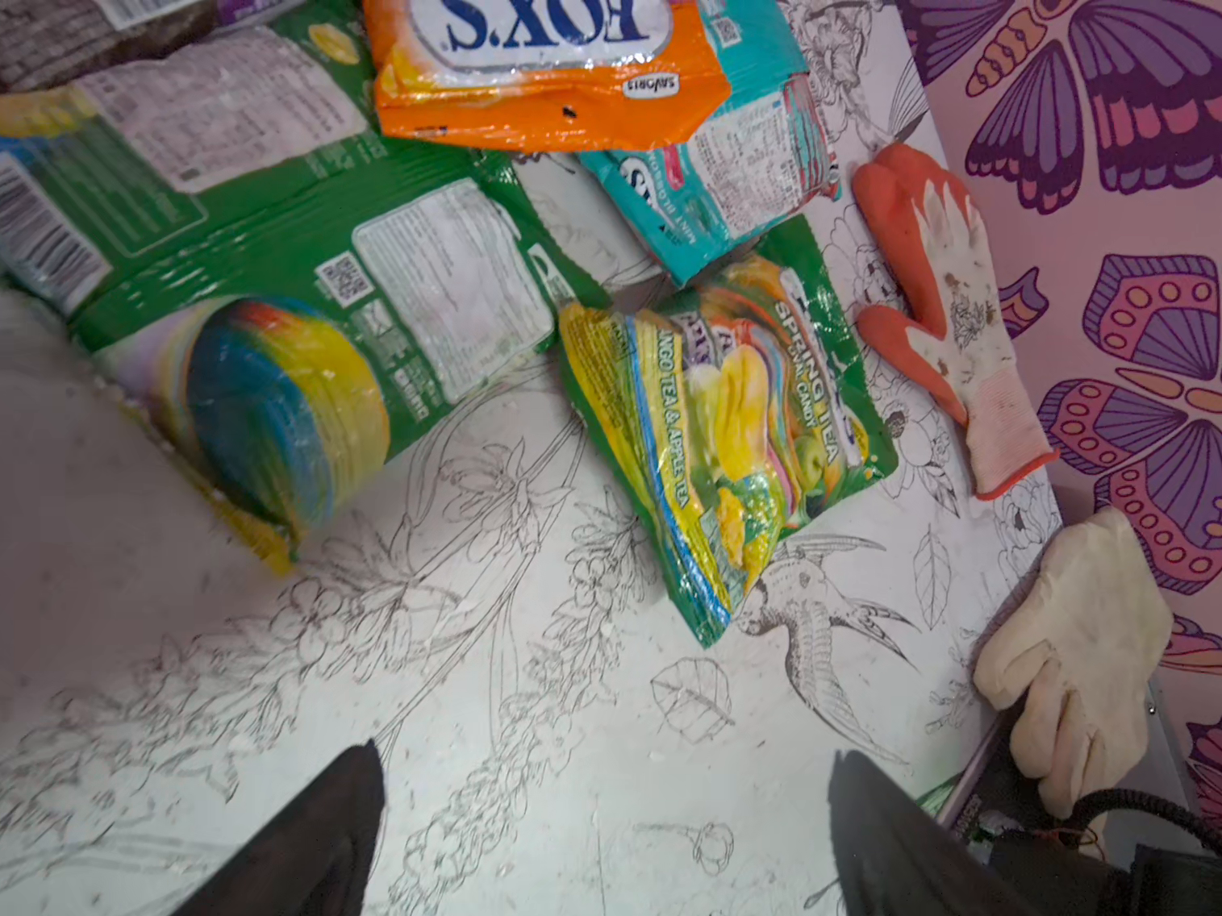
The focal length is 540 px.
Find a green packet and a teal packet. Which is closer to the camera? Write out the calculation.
Green packet: at (297, 273), depth ≈ 14.9 cm
Teal packet: at (706, 193), depth ≈ 24.6 cm
Depths: 14.9 < 24.6
Answer: green packet
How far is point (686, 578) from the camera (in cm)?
20.9
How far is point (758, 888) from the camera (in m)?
0.245
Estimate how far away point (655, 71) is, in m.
0.206
